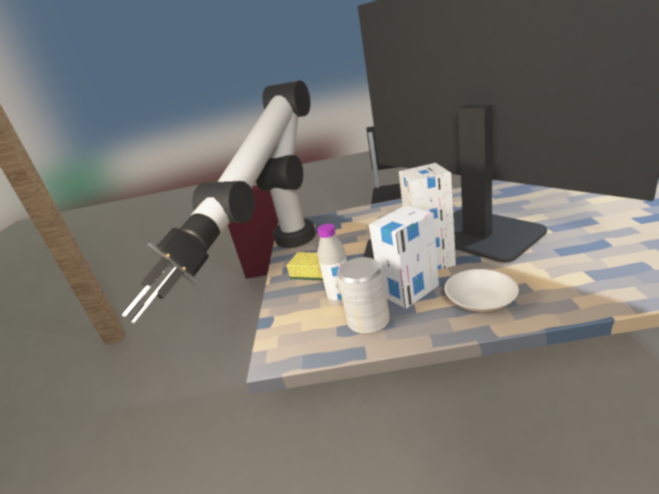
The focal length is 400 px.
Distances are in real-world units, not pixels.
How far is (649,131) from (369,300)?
18.66 inches

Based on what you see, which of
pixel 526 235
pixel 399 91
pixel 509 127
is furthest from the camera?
pixel 399 91

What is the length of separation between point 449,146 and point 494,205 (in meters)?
0.246

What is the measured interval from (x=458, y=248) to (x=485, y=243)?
0.055 m

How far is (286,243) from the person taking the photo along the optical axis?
99.5 centimetres

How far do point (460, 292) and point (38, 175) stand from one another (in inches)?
85.74

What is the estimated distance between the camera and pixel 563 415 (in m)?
1.465

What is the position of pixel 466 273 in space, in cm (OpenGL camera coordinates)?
(25.0, -4.9, -72.4)

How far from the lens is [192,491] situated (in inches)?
58.14

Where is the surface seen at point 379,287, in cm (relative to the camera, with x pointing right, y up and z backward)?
(7.9, -6.5, -63.2)

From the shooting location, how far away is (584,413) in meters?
1.455

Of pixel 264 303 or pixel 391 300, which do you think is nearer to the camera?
pixel 391 300

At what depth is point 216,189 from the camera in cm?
75.7

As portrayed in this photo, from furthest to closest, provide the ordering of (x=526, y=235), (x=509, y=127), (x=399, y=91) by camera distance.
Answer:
(x=399, y=91)
(x=526, y=235)
(x=509, y=127)

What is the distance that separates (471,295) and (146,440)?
164.9cm

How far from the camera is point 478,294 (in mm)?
696

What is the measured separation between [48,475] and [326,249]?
5.878 ft

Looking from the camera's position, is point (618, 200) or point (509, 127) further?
point (618, 200)

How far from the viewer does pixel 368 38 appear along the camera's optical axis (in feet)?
2.901

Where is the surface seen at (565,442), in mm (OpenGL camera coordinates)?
(817, -677, -1376)

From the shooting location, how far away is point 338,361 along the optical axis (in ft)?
2.043

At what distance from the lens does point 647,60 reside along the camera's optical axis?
1.776 feet
